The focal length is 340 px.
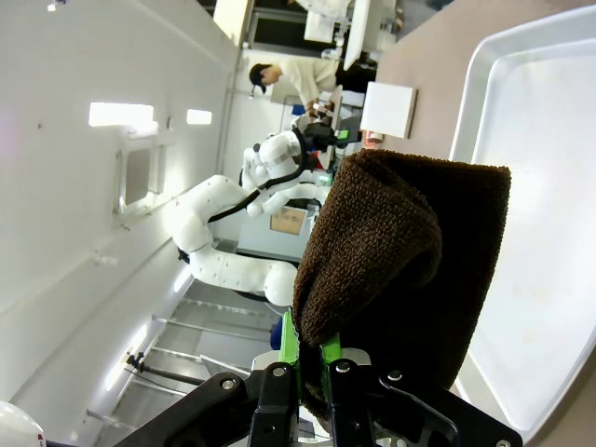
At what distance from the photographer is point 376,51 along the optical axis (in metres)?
1.80

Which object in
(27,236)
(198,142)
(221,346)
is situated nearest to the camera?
(27,236)

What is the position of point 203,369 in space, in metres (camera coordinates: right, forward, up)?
(-1.068, 3.541, -1.578)

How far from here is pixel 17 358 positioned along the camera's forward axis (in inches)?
57.28

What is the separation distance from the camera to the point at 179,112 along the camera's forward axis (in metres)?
3.69

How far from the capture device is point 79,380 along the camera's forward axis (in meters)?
2.18

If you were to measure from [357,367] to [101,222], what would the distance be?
112.30 inches

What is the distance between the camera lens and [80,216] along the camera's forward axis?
2.15m

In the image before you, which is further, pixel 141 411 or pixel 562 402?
pixel 141 411

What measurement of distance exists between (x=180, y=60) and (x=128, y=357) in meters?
3.59

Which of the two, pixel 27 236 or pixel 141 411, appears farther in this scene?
pixel 141 411

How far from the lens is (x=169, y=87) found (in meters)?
3.29

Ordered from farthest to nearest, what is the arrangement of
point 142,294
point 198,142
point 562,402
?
point 198,142
point 142,294
point 562,402

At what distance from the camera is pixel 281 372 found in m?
0.10

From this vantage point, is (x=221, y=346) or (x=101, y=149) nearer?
(x=101, y=149)

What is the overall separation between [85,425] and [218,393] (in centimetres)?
321.3

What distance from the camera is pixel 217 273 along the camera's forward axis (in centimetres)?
98.4

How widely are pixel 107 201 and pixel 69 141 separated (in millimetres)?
735

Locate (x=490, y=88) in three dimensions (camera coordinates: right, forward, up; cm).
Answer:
(23.5, 34.4, 17.2)

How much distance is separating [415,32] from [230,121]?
544.8 centimetres

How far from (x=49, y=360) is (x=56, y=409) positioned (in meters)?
0.42

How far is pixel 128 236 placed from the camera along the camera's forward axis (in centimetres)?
298.3

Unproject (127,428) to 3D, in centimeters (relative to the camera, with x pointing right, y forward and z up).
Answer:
(-153.7, 242.2, -179.1)
